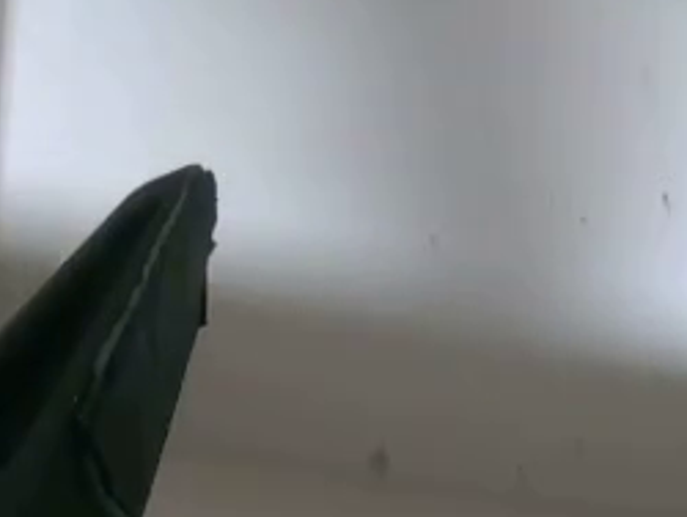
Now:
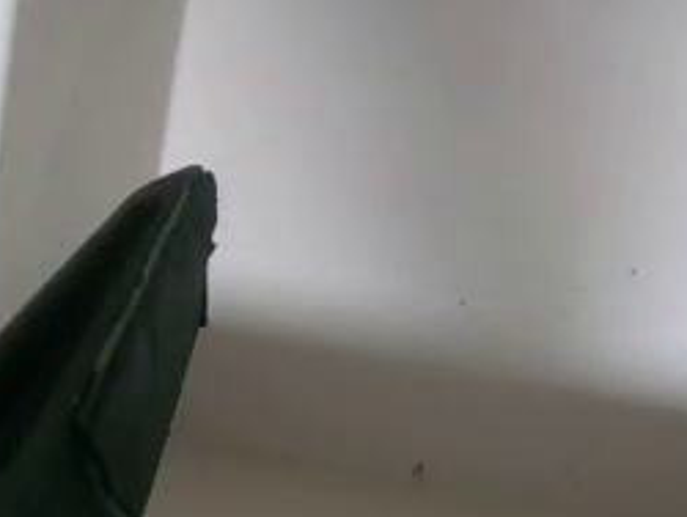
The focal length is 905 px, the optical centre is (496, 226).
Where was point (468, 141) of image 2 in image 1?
[442, 22]
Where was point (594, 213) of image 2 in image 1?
[615, 123]
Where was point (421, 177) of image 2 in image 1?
[377, 72]
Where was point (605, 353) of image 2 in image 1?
[624, 309]
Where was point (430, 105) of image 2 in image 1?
out of view
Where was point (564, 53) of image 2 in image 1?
out of view
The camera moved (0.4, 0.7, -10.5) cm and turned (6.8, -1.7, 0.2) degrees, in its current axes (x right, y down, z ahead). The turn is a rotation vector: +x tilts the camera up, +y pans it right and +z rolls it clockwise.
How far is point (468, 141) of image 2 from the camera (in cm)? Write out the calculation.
In image 1: (442, 22)
Lens distortion: small
Corrected for the turn = (442, 22) rotated by (-6.8, 1.7, -0.2) degrees = (469, 133)
Disparity in y = 133 - 141 = -8 px, too small to triangulate
Depth by eye ≈ 39.1 cm
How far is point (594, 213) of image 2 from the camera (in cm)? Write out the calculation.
In image 1: (615, 123)
Lens distortion: small
Corrected for the turn = (615, 123) rotated by (-6.8, 1.7, -0.2) degrees = (641, 230)
Disparity in x = 641 - 594 = 47 px
Pixels from centre = 641 - 496 = 145 px
Depth = (focal length × move right - pixels from centre × move ahead) / disparity = (905 × 0.4 - 145 × (-10.5)) / 47 = (362 - (-1522.5)) / 47 = 1884.5 / 47 = 40.1 cm
